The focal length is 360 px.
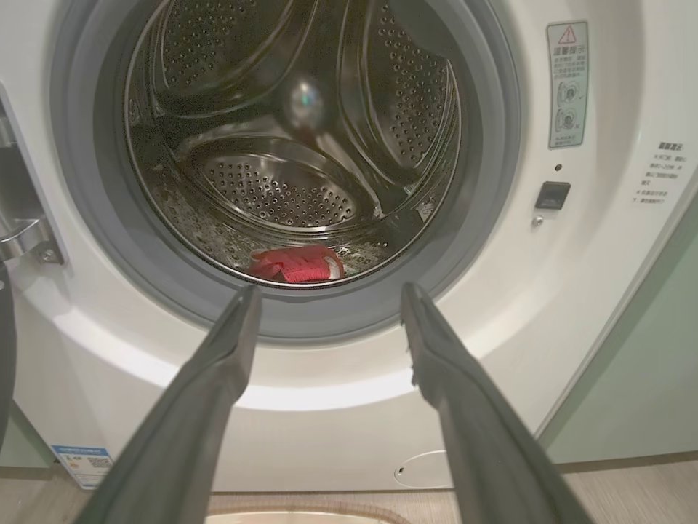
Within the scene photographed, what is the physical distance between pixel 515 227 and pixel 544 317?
9.7cm

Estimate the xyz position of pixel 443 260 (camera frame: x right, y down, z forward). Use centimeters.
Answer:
(8.1, -0.1, 31.2)

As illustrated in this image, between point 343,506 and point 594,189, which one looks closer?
point 594,189

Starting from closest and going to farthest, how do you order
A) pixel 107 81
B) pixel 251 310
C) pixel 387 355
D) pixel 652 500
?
pixel 251 310
pixel 107 81
pixel 387 355
pixel 652 500

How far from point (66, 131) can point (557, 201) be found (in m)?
0.358

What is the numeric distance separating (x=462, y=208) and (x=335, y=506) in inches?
13.61

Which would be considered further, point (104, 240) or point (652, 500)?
point (652, 500)

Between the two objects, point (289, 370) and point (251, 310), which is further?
point (289, 370)

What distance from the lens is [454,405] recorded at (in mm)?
71

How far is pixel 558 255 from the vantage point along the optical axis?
0.999ft

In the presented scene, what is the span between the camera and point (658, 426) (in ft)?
1.574

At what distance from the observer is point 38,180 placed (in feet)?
0.801

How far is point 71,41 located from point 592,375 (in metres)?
0.552

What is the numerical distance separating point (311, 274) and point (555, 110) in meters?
0.296

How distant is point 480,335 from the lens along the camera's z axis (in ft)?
1.164

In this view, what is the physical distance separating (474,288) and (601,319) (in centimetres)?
12.7

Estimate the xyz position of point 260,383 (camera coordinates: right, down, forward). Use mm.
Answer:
(-96, 132, 390)

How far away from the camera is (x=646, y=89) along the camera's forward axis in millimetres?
219

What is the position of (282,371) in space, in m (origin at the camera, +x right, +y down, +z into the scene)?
(-0.071, 0.117, 0.383)

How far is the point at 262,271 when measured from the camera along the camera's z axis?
0.433 m

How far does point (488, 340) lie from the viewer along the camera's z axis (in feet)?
1.155

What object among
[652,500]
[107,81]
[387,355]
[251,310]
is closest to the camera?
[251,310]

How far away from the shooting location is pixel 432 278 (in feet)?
1.053
